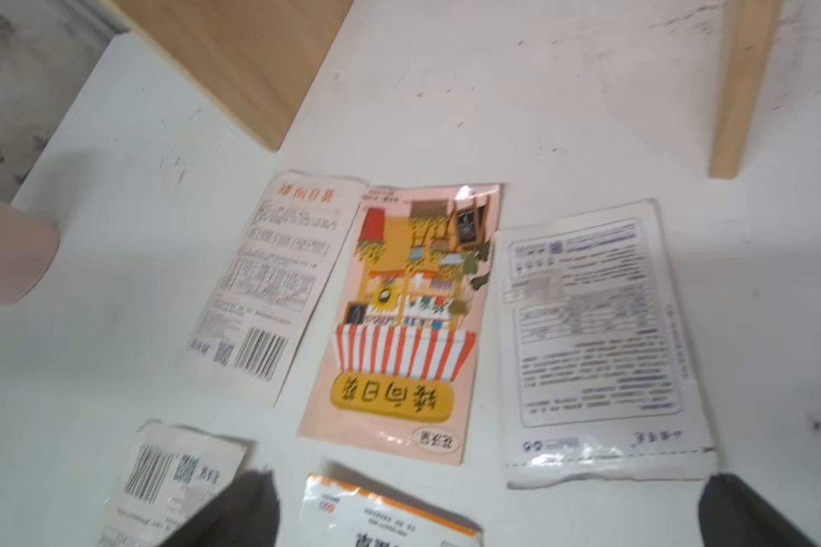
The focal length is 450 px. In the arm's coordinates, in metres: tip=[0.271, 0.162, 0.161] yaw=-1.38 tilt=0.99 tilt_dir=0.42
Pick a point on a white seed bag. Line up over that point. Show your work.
White seed bag: at (595, 343)
Going straight down, the gripper lands at: (581, 499)
Gap right in the picture ≈ 0.015 m
Gap up in the picture ≈ 0.074 m
Picture right, in the arm's axes = (cos(yaw), sin(yaw)) = (cos(-1.38), sin(-1.38)) = (0.190, -0.982)
Picture up, in the arm's axes = (-sin(yaw), cos(yaw)) = (0.982, 0.190)
Move = gap right × picture right + gap up × picture up = 0.015 × (0.190, -0.982) + 0.074 × (0.982, 0.190) = (0.076, -0.001) m
New position = tip + move = (0.271, 0.162) + (0.076, -0.001) = (0.347, 0.161) m
Distance to move = √(0.076² + (-0.001)²) = 0.076 m
Already lined up (within 0.02 m)? 0.076 ≥ 0.02, so no
